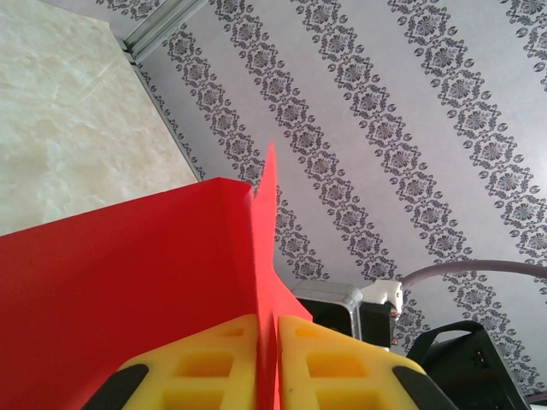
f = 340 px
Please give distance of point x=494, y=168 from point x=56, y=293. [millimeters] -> approximately 650 mm
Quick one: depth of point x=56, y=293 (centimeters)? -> approximately 10.6 cm
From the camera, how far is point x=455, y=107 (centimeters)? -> approximately 56.2 cm
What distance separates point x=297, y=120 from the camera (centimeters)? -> approximately 65.1 cm
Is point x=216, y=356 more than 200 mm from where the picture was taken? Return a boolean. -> false
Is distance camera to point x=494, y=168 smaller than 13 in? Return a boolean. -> false
